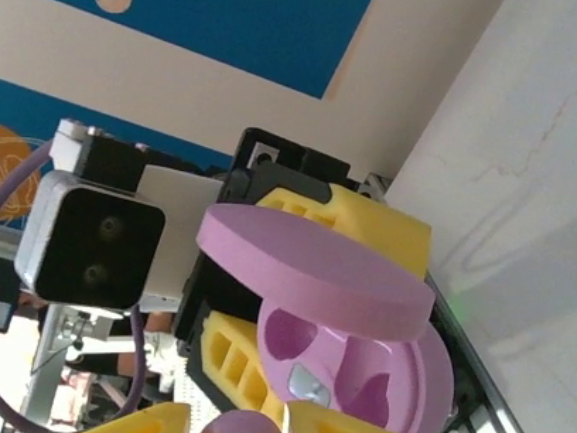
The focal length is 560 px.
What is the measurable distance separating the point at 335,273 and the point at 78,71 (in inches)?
27.48

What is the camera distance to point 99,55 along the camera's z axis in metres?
0.705

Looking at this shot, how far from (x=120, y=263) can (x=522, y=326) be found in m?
0.433

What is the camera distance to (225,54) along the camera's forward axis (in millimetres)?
731

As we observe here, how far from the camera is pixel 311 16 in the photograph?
722 millimetres

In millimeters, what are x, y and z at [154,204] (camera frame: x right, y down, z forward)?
(-48, -4, 198)

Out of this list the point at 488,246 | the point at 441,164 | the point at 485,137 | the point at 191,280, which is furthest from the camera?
the point at 441,164

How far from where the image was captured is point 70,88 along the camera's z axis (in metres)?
0.720

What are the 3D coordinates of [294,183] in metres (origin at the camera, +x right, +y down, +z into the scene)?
(0.002, -0.011, 0.180)

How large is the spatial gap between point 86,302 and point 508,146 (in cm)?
52.6

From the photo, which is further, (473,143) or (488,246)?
(473,143)

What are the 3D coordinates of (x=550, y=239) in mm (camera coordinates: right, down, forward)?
(234, 21, 521)

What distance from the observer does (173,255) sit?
0.207m

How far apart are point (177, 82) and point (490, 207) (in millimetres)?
420

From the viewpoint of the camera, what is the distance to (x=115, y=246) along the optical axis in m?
0.186

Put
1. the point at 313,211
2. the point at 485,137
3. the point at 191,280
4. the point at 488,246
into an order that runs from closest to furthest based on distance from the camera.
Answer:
the point at 313,211, the point at 191,280, the point at 488,246, the point at 485,137

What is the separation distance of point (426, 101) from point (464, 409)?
1.449 feet

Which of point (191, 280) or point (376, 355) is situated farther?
point (191, 280)

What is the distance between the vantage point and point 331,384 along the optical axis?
13.2 cm

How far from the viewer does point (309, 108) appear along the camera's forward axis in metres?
0.791

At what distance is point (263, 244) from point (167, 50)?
661 mm

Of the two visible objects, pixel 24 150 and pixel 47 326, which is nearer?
pixel 24 150

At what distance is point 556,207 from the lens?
0.525 m
